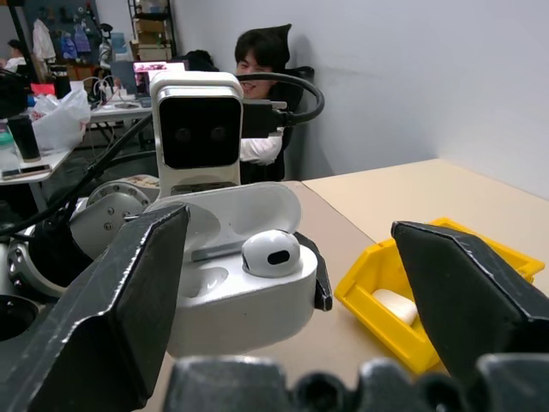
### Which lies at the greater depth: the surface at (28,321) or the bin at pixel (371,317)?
I'd go with the bin at pixel (371,317).

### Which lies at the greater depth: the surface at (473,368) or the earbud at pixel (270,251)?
I'd go with the earbud at pixel (270,251).

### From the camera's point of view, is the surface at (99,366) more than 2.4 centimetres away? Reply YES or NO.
YES

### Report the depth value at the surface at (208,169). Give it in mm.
The camera is 182 millimetres from the surface at (208,169).

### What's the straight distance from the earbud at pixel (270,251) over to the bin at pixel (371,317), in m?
It comes to 0.262 metres.

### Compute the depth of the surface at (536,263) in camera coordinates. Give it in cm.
It's about 32.9 centimetres away.

